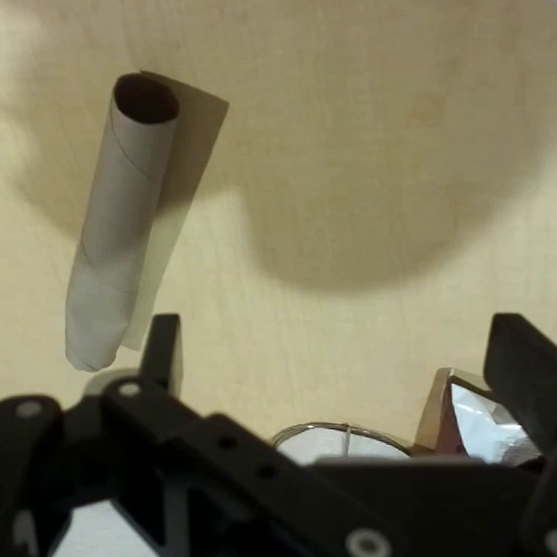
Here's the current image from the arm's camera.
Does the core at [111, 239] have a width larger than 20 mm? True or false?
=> true
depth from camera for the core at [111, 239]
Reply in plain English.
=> The depth at the core at [111, 239] is 381 mm.
